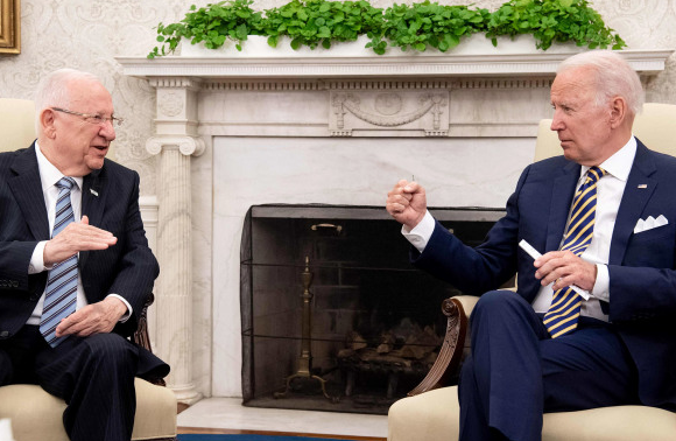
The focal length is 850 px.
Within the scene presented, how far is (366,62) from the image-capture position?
12.7 feet

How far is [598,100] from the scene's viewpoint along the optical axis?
2.37 metres

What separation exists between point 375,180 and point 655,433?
2451 millimetres

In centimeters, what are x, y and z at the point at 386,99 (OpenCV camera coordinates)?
(23, -57, 406)

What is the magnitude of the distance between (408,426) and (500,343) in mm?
320

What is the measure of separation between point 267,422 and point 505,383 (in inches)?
85.4

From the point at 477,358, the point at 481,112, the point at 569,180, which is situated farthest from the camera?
the point at 481,112

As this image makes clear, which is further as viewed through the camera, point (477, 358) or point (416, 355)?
point (416, 355)

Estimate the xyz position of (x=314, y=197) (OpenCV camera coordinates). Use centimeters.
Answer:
(-12, -11, 421)

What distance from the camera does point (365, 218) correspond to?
404cm

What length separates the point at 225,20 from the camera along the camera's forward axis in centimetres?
400

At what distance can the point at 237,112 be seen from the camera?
4.22 meters

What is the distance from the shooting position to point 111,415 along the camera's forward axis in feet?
6.98

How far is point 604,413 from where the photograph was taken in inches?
77.2

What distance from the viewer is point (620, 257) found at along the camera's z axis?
2.22 m

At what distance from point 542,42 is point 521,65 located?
0.13 metres

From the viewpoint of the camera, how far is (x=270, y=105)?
4198 mm

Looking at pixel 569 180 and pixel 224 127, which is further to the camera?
pixel 224 127

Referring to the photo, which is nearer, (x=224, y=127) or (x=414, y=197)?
(x=414, y=197)

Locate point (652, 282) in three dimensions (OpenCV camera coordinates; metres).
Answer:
(0.75, 0.15, 2.05)

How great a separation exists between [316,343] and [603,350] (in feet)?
7.69

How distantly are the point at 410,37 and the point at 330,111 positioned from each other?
0.58m

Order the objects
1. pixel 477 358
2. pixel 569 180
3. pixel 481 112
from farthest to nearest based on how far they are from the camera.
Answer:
pixel 481 112
pixel 569 180
pixel 477 358
